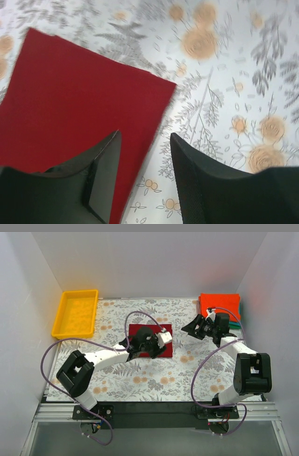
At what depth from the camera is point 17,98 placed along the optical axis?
0.830 ft

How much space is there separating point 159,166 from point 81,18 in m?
0.245

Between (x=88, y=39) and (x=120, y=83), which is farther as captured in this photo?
(x=88, y=39)

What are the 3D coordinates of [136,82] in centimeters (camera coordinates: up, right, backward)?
(4.0, -1.2, -23.6)

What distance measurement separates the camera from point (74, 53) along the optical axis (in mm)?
245

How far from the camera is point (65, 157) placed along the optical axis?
23.4 centimetres

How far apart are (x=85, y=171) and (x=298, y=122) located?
25.5 centimetres

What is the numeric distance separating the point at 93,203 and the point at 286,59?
271 mm

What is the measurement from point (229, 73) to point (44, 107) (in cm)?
24.9

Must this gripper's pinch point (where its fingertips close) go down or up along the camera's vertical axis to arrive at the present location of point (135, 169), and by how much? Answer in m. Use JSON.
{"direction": "down", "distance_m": 0.052}

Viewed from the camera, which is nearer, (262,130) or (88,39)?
(262,130)

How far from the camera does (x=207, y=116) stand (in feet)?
0.770

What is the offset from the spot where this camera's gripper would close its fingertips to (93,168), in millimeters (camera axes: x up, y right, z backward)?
(-5, -21, 71)

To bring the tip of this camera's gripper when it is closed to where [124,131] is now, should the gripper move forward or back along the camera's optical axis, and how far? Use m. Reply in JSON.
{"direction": "forward", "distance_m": 0.082}

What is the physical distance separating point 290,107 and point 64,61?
294 millimetres

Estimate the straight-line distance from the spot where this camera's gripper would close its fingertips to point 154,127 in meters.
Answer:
0.083

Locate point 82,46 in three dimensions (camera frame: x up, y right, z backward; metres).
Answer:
(0.099, -0.094, -0.269)

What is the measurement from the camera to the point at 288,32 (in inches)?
9.03

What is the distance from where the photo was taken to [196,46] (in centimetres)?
24.5

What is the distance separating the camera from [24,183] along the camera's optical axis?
0.128 ft

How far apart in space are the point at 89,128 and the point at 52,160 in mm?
64

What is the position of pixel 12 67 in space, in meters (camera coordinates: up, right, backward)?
(0.073, -0.209, -0.284)

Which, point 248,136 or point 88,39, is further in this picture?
point 88,39

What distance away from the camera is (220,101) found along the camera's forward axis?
0.234 m

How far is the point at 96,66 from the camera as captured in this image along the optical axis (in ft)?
0.789
